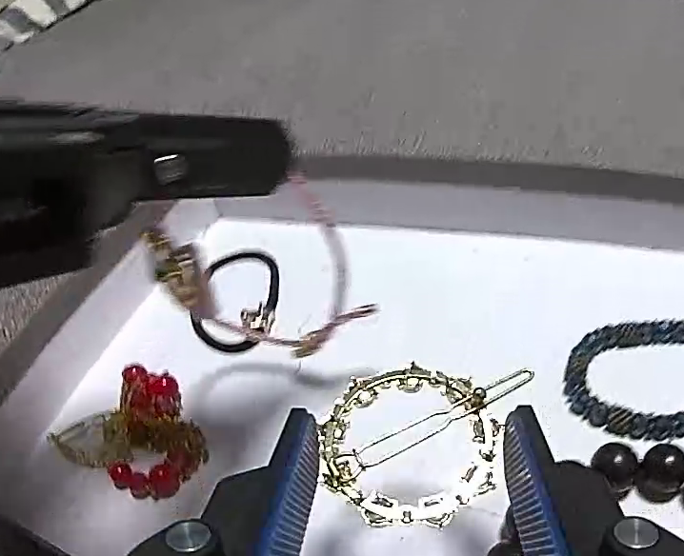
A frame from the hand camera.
Query: Which of the surface at <539, 462> or the surface at <228, 39> is the shorter distance from the camera?
Result: the surface at <539, 462>
Query: How far is it from the surface at <317, 317> over to the surface at <539, 462>? No need to be exact.
Result: 14 centimetres
Query: Measure the surface at <622, 230> to the surface at <228, 39>, straight line. No need to be exact.
Result: 46 centimetres
Query: Need the closer of the surface at <317, 317> and the surface at <80, 553> to the camera.
Result: the surface at <80, 553>
Query: camera distance: the surface at <181, 190> less than the surface at <372, 330>?
Result: yes
